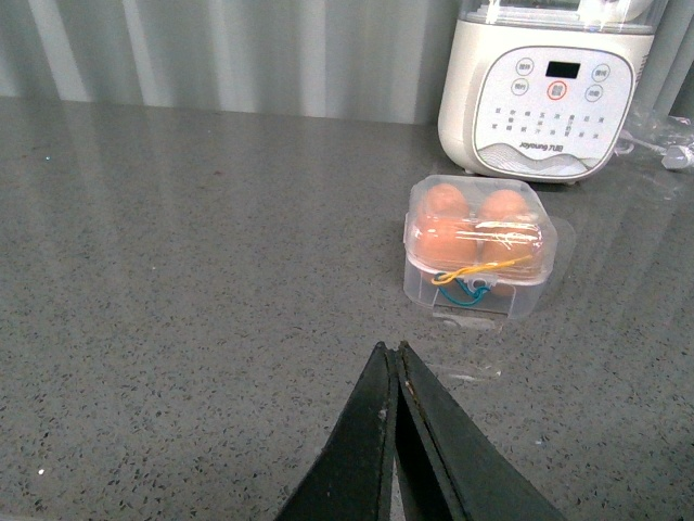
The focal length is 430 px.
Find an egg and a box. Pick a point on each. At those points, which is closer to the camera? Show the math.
Egg: pixel (504, 205), depth ≈ 32.3 cm
Box: pixel (480, 236), depth ≈ 28.7 cm
Depths: 28.7 < 32.3
Closer: box
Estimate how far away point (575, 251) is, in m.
0.39
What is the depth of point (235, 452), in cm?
20.7
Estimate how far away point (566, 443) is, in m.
0.22
